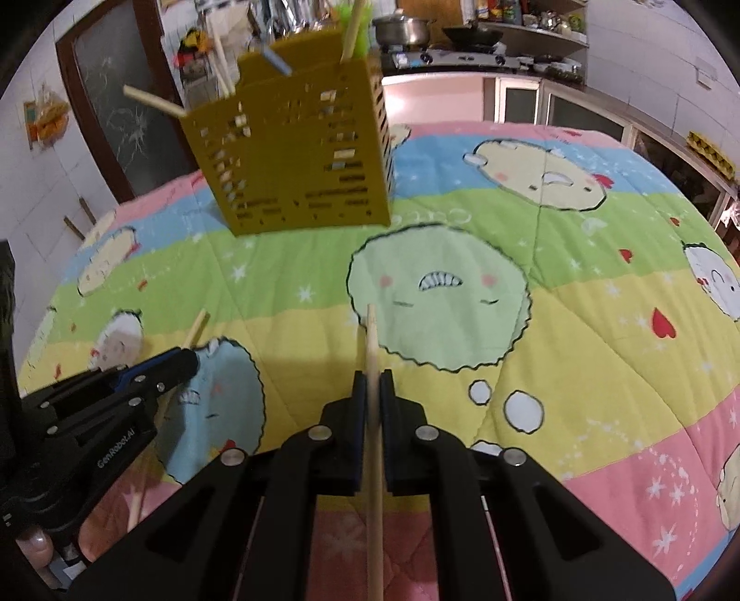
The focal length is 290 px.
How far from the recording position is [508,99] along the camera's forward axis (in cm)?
99.2

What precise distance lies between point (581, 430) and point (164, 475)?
23.4cm

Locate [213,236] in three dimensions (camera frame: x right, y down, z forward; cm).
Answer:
(-15.6, -6.7, 24.8)

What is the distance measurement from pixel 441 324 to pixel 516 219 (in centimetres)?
11.6

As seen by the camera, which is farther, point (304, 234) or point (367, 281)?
point (304, 234)

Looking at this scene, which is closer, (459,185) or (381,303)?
(381,303)

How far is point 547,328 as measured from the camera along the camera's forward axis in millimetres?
141

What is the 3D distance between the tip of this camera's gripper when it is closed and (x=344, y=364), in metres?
0.025

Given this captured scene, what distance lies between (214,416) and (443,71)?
1.272 m

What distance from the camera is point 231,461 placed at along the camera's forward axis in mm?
61

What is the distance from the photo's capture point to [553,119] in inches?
40.17

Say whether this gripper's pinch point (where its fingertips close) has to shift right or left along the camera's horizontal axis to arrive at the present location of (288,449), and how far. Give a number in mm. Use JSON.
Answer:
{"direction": "left", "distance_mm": 23}

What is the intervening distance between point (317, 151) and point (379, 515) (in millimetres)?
213

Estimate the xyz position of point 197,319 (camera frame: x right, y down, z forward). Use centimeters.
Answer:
(-12.8, 1.2, 18.2)

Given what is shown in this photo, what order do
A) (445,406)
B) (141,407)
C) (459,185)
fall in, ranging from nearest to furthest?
1. (141,407)
2. (445,406)
3. (459,185)

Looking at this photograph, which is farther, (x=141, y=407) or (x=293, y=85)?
(x=293, y=85)

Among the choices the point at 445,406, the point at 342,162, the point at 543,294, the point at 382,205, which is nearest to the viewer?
the point at 445,406

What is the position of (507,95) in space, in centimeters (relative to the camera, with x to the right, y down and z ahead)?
(65.2, -99.2, 97.5)

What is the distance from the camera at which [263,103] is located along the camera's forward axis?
0.481 feet

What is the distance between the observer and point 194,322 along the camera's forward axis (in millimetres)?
183

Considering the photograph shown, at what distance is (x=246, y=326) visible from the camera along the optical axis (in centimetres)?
17.5

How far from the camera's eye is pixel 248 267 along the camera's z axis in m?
0.210

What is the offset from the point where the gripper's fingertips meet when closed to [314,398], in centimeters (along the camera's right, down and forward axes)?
(-3.0, 1.3, 1.0)

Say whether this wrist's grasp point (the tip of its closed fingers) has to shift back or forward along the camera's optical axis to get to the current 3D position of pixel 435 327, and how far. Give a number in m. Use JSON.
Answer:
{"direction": "forward", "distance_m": 0.025}

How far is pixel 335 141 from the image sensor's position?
170 mm

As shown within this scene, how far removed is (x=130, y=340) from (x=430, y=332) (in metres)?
0.252

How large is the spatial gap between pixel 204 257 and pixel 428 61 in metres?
1.174
